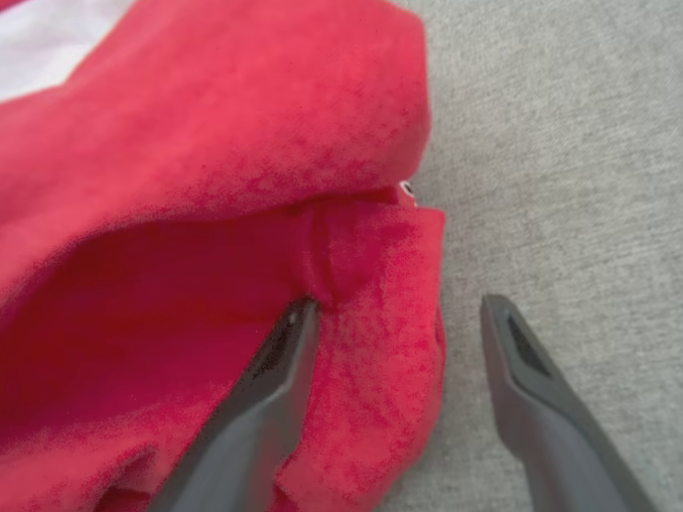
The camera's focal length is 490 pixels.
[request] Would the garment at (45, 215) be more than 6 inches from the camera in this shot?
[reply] no
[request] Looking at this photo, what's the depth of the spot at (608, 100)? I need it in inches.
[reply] Approximately 5.0 inches.
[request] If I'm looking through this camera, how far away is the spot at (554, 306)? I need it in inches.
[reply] Roughly 4.2 inches.
